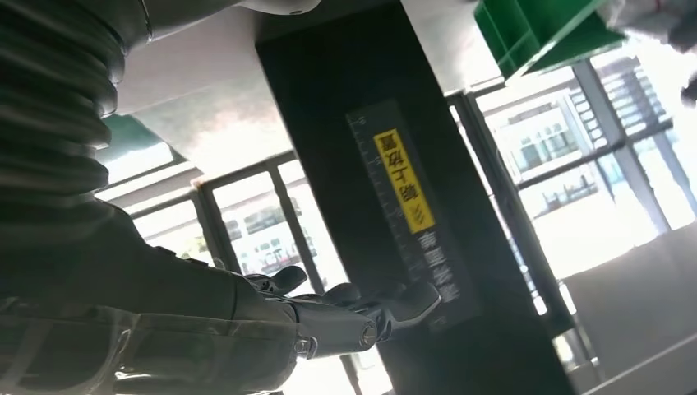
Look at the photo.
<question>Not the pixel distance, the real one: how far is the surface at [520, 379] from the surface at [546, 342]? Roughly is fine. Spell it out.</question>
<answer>three centimetres</answer>
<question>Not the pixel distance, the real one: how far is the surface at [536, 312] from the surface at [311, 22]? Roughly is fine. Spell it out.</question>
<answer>twenty-nine centimetres</answer>
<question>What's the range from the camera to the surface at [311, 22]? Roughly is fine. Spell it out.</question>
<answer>thirty centimetres</answer>
